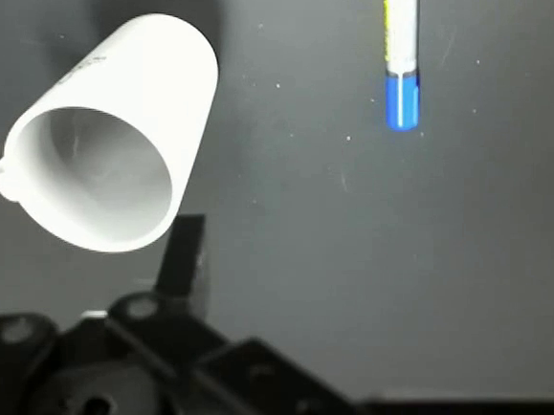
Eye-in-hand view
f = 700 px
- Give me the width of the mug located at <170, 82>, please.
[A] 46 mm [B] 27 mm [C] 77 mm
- [C] 77 mm
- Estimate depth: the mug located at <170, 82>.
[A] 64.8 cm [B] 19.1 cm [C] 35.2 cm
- [C] 35.2 cm
